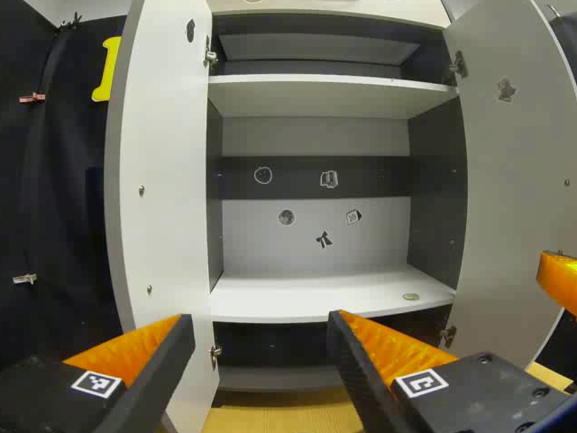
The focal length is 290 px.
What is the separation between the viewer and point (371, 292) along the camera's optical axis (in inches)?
22.12

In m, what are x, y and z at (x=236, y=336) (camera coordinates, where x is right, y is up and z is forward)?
(-0.124, -0.356, 0.676)

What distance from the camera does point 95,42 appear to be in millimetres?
736

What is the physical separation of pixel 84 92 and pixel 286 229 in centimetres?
90.3

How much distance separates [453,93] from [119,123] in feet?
1.814

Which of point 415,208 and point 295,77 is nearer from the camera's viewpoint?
point 295,77

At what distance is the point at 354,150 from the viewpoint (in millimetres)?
733

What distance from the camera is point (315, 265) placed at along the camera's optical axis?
762 millimetres

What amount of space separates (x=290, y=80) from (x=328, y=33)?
0.696 feet

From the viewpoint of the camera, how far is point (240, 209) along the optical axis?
729 mm

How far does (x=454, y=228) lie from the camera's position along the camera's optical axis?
524 mm

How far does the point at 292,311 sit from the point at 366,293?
0.167 m

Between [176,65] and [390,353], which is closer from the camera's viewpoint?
[390,353]

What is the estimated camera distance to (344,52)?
59.9cm

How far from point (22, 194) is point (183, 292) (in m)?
0.839

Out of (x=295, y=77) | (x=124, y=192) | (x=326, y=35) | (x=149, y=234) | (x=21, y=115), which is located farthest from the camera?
(x=21, y=115)

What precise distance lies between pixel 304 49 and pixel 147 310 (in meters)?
0.680

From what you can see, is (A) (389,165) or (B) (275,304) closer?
(B) (275,304)

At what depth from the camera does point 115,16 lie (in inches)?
29.14

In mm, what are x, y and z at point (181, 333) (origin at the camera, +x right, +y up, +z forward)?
(-53, -71, 132)

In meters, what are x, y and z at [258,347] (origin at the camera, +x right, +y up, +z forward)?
(-0.064, -0.362, 0.629)

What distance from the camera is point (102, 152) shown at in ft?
2.713

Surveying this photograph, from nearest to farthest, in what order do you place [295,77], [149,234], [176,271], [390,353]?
1. [390,353]
2. [149,234]
3. [176,271]
4. [295,77]
